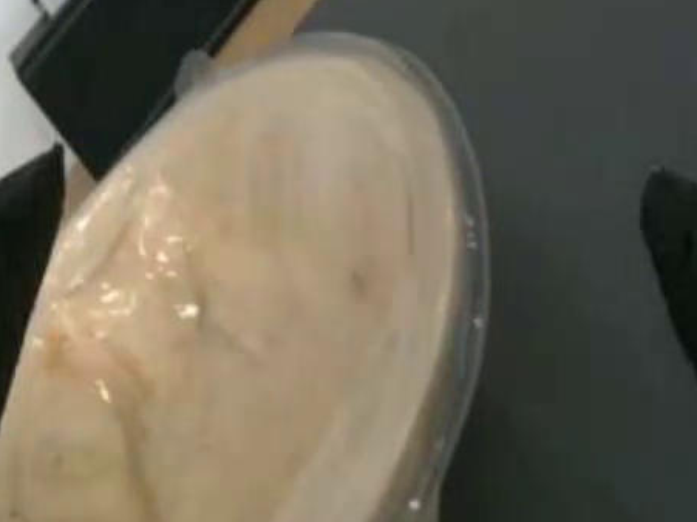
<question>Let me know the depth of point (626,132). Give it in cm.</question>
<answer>23.1 centimeters</answer>
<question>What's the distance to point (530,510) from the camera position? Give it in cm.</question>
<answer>18.5 centimeters</answer>
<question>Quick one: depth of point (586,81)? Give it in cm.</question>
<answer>25.5 centimeters</answer>
